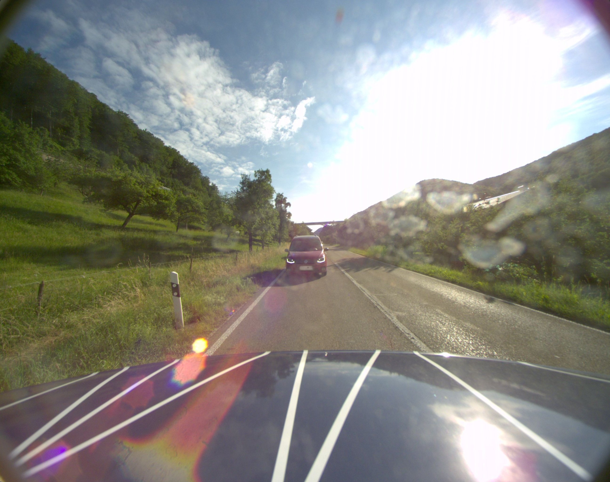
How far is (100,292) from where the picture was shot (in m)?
6.91

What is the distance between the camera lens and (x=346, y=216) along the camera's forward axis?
73.4 m

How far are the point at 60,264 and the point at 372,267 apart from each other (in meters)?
16.0

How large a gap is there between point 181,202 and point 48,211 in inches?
491

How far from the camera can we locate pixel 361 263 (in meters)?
14.3

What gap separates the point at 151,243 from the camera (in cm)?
1703

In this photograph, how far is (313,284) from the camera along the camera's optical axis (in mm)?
8048

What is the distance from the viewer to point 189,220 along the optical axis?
1101 inches

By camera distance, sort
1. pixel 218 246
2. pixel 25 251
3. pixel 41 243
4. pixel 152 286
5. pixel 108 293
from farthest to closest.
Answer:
pixel 218 246
pixel 41 243
pixel 25 251
pixel 152 286
pixel 108 293

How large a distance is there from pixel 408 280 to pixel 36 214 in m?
30.4

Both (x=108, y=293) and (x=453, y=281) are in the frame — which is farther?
(x=453, y=281)

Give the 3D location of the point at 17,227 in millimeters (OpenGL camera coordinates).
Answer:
(-18395, 1023, -13630)

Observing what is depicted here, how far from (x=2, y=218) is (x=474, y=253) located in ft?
90.8

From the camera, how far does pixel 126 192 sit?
2195 centimetres

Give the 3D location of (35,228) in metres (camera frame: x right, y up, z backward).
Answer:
(-18.22, 0.99, -14.40)

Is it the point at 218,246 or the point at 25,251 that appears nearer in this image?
the point at 25,251

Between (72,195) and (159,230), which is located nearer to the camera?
(159,230)

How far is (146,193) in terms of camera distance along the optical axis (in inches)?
837

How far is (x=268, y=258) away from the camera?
56.4ft

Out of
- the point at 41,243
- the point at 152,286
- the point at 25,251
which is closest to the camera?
the point at 152,286

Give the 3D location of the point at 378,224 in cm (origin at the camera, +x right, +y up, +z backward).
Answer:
(655, 167, -1934)

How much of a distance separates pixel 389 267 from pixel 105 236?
831 inches

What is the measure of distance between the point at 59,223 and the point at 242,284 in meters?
19.2
